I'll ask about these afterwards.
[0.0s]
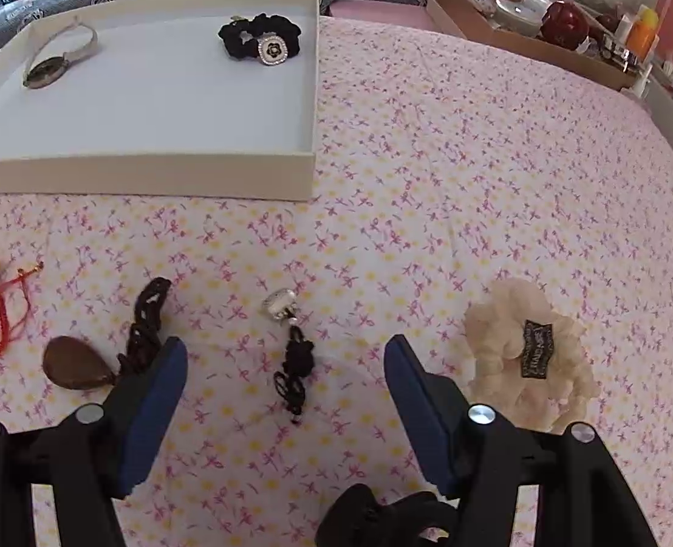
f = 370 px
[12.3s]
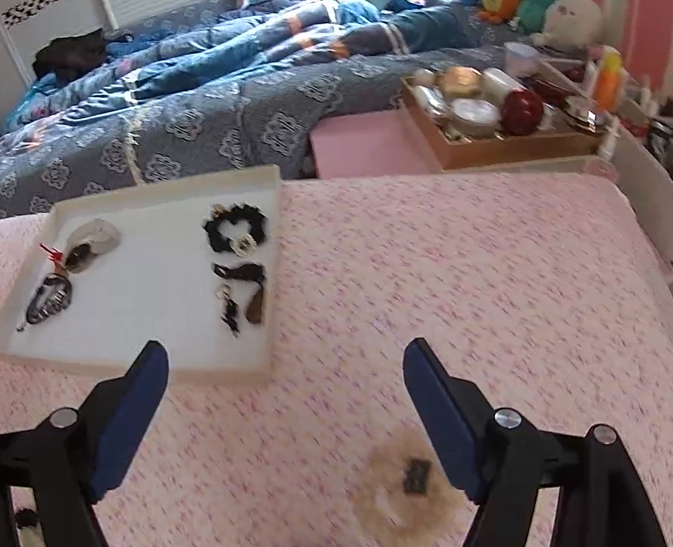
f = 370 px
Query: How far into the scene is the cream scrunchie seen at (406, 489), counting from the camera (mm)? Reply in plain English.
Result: Depth: 217 millimetres.
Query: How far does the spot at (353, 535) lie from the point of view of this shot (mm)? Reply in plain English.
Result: Somewhere near 209 millimetres.
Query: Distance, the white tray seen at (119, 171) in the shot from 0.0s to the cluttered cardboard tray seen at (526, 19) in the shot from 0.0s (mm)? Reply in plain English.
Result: It comes to 516 millimetres.
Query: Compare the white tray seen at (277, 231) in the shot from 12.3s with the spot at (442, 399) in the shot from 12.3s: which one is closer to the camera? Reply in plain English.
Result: the spot at (442, 399) in the shot from 12.3s
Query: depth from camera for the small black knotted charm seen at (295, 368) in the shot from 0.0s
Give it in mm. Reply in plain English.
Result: 145 millimetres from the camera.
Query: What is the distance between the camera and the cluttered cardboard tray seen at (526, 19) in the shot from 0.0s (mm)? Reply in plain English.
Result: Somewhere near 371 millimetres.
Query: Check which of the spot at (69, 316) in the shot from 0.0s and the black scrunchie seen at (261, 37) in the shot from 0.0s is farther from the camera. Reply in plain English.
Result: The black scrunchie seen at (261, 37) in the shot from 0.0s is further.
